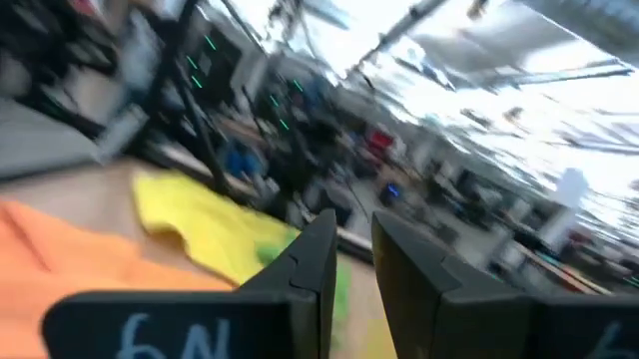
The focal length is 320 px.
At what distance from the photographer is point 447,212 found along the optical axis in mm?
4480

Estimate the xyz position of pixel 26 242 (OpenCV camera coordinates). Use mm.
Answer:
(-314, 67, 342)

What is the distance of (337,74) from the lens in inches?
152.02

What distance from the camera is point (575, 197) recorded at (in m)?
3.653

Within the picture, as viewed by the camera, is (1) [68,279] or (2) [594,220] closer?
(1) [68,279]

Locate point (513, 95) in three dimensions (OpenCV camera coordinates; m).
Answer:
(2.337, -1.029, 3.869)

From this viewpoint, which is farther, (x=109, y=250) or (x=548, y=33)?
(x=548, y=33)

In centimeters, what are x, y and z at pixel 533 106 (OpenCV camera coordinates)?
(255.1, -88.7, 382.4)

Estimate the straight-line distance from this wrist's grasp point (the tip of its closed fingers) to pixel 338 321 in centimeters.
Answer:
43.4

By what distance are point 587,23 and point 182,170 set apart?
3.354 metres

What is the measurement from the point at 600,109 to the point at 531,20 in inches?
55.02

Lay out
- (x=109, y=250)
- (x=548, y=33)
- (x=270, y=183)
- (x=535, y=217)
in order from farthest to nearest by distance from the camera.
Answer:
1. (x=535, y=217)
2. (x=548, y=33)
3. (x=270, y=183)
4. (x=109, y=250)

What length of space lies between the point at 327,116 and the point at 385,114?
3.693m

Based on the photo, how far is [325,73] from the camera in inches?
151.29

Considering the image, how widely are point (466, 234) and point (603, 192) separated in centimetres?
154.1

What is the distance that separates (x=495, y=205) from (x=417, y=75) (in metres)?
1.984

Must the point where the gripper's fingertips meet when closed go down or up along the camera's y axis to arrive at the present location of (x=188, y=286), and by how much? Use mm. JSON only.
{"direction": "down", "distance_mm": 112}

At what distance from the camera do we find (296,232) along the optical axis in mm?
717

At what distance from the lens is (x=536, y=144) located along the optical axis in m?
3.978

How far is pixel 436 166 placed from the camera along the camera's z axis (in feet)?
14.414

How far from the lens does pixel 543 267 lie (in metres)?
3.138

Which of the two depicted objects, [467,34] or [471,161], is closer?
[467,34]

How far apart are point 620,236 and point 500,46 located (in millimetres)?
2389

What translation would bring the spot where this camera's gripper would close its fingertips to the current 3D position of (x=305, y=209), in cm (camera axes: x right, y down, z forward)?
(-4.7, 5.3, 67.2)

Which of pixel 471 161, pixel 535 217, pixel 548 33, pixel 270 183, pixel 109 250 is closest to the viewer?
pixel 109 250

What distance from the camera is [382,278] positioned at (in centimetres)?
9.1

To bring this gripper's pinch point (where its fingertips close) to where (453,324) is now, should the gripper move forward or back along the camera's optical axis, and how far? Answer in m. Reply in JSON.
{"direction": "back", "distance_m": 0.056}
